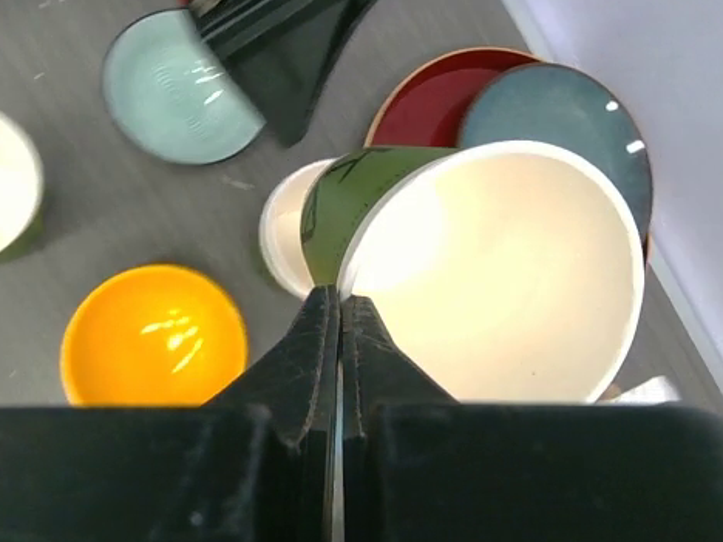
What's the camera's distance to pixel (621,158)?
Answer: Around 57.3 cm.
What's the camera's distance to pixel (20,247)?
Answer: Around 40.0 cm.
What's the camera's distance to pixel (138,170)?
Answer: Around 44.1 cm.
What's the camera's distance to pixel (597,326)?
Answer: Around 17.2 cm.
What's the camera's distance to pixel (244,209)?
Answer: Around 46.8 cm.
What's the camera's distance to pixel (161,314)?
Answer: Around 41.5 cm.
